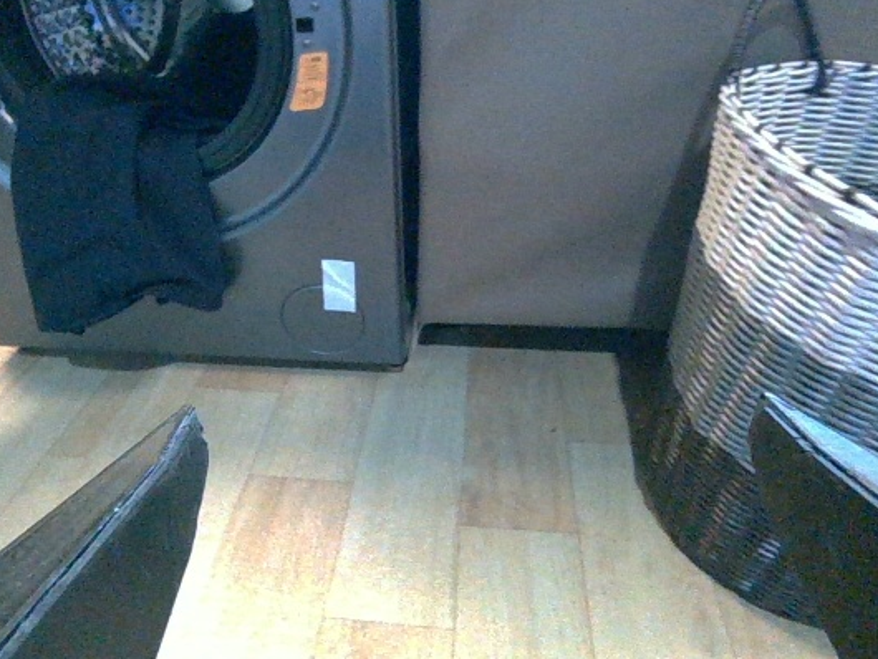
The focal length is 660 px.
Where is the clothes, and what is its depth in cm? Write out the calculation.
Pixel: (110, 212)
Edge pixels: (16, 220), (210, 185)
Span in pixels = sqrt((210 - 16)^2 + (220 - 185)^2) = 197 px
Real span ≈ 23.7 cm
Distance from the camera = focal length * real span / span in pixels = 660 * 23.7 / 197 = 79.4 cm
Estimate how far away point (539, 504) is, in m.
0.74
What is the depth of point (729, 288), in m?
0.57
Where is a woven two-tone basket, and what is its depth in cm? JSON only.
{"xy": [814, 295], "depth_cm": 48.5}
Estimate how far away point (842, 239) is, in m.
0.45
